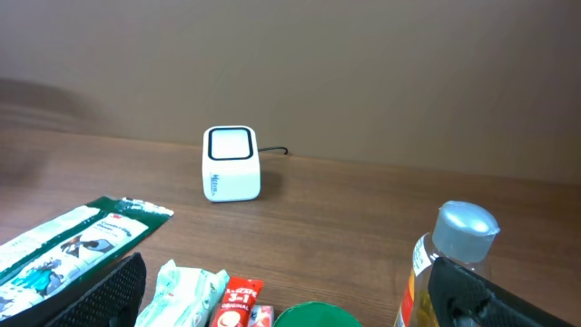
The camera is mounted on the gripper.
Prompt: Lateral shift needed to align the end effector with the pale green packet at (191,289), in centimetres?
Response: Left: 8.9 cm

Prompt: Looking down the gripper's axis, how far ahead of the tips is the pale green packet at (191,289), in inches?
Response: 4.9 in

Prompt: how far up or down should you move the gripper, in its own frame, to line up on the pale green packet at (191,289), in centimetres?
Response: Down: 14.5 cm

